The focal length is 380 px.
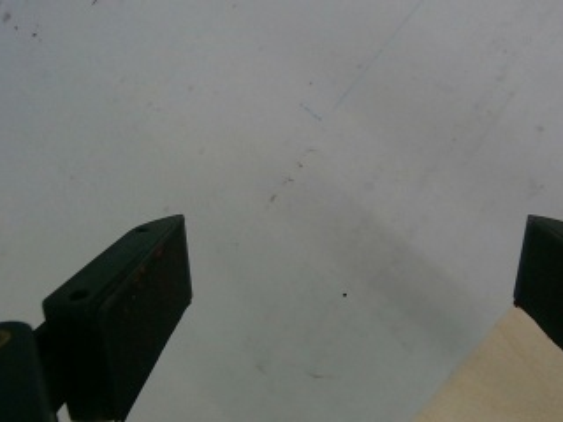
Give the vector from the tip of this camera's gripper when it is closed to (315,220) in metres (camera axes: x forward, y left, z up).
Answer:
(0.075, 0.002, 0.002)

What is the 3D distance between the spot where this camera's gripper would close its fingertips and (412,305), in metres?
0.083

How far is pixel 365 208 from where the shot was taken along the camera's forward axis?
18.1 cm

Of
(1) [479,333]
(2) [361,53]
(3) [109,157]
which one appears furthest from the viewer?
(3) [109,157]

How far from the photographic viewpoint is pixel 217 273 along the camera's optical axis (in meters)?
0.196

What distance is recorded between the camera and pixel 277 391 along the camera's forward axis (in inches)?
7.26

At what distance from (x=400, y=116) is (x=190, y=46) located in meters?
0.117

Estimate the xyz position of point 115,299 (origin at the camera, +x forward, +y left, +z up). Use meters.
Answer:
(0.067, 0.028, -0.015)

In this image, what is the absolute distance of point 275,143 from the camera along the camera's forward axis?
0.194m

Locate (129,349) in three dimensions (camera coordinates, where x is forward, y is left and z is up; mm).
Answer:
(72, 27, -25)

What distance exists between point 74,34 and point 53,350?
8.57 inches

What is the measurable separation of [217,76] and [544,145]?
16.4cm

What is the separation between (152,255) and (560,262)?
0.281ft

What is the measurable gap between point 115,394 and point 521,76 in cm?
19.7

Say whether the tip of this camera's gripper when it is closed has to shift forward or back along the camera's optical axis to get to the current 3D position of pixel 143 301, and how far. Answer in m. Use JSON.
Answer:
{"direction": "back", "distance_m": 0.035}

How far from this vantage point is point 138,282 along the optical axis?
0.074 m

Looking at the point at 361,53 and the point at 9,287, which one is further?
the point at 9,287

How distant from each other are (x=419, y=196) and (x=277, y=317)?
9.0 centimetres

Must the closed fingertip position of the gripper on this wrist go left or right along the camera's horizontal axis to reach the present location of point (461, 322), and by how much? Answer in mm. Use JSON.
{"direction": "right", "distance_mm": 63}

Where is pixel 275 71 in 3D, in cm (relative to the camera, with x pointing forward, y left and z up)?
(19.7, 0.3, 7.2)

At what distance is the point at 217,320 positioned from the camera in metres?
0.194

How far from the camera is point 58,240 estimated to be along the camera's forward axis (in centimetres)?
21.8

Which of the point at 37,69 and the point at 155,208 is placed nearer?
the point at 155,208

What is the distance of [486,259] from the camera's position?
16.7cm

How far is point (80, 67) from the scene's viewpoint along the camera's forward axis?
0.734 ft

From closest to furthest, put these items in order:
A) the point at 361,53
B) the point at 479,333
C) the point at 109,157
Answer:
the point at 479,333 < the point at 361,53 < the point at 109,157

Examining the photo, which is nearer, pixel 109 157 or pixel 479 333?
pixel 479 333
